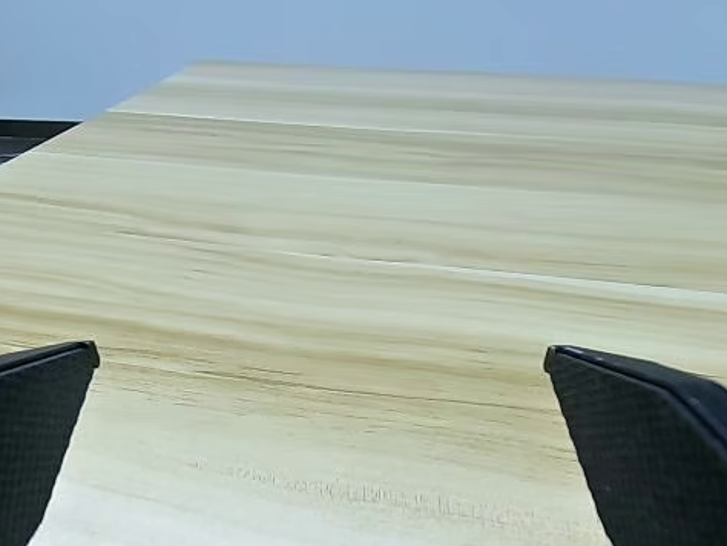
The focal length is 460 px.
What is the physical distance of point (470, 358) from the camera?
230 mm

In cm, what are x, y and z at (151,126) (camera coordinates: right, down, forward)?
(-22.5, -15.3, 50.3)

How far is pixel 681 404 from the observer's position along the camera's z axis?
0.206 feet

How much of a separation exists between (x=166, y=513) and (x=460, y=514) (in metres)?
0.106

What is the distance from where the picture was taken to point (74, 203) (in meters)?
0.352

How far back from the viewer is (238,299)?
0.857 feet

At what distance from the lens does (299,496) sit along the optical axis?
6.37 inches

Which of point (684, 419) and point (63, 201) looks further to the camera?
point (63, 201)

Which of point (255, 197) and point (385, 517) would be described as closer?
point (385, 517)

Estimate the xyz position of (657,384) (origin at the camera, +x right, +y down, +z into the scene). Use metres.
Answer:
(0.042, 0.016, 0.068)

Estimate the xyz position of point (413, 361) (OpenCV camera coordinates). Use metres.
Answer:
(0.024, 0.044, 0.226)

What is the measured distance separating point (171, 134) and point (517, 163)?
0.341 metres

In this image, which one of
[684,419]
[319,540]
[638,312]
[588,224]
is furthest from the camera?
[588,224]

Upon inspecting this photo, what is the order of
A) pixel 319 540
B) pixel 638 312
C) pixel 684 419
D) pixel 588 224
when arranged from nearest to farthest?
pixel 684 419 → pixel 319 540 → pixel 638 312 → pixel 588 224

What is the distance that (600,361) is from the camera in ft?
0.265

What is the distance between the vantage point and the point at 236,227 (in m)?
0.331

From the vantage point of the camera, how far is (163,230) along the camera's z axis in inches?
12.72

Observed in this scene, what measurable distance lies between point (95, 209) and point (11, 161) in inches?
5.48

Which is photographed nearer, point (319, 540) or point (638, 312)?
point (319, 540)

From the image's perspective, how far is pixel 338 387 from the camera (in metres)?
0.209

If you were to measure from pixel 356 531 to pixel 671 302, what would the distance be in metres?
0.226

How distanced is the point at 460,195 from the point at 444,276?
0.120 m

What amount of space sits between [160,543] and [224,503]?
0.024 meters
